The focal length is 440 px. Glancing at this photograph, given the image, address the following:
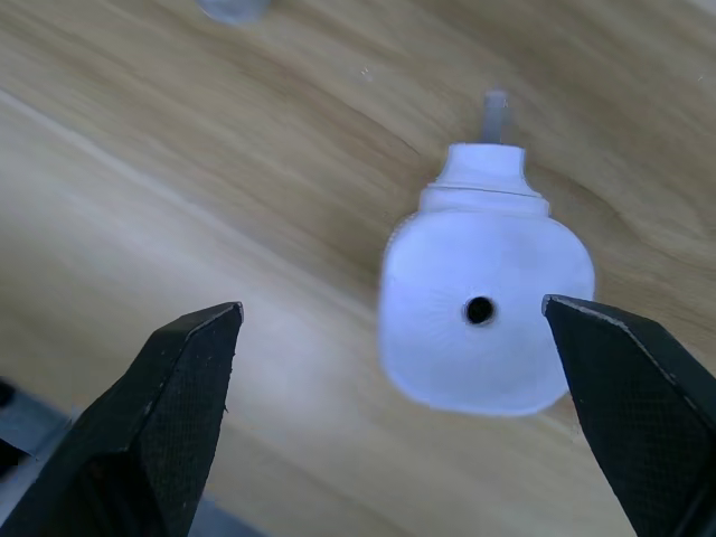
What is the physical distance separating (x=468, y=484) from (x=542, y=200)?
12.2cm

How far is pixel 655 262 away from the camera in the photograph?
0.521 feet

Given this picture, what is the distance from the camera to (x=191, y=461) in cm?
7.3

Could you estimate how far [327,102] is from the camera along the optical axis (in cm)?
16.1

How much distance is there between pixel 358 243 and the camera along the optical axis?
16.6 cm

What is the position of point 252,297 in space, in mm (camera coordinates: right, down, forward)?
(-41, 12, 172)

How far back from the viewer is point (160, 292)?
17.7 cm

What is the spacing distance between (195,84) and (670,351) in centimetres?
16.8

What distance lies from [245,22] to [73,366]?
0.159 meters

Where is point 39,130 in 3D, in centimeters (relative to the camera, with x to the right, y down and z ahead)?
(-12.7, -5.4, 17.2)

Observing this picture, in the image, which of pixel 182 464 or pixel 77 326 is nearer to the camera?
pixel 182 464

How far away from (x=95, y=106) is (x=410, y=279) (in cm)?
14.3

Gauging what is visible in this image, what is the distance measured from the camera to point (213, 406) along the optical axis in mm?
83

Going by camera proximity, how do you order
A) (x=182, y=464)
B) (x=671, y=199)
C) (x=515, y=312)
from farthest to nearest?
1. (x=671, y=199)
2. (x=515, y=312)
3. (x=182, y=464)

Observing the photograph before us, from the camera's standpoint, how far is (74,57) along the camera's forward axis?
16.6cm

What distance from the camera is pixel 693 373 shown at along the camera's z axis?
0.065m

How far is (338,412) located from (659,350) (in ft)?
0.430

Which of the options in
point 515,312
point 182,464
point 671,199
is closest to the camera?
point 182,464

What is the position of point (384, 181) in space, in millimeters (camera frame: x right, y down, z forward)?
(10, -31, 162)

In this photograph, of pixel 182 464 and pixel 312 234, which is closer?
pixel 182 464

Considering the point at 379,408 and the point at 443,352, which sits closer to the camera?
the point at 443,352

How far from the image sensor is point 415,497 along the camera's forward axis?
0.181 m

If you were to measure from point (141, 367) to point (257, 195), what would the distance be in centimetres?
10.8
